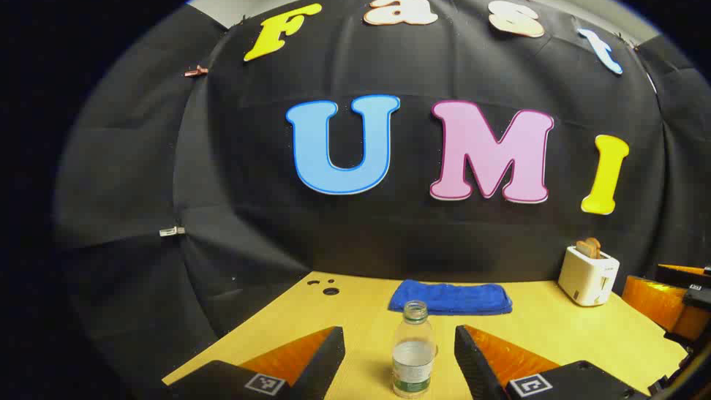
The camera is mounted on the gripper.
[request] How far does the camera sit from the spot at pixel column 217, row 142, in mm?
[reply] 647 mm
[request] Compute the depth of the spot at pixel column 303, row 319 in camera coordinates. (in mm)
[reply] 453 mm
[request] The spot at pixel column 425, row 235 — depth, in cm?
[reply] 53.4 cm
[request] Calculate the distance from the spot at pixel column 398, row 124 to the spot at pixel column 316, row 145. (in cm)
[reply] 20.5 cm
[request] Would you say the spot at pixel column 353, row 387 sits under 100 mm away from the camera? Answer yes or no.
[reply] no
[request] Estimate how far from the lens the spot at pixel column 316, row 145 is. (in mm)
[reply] 558 mm
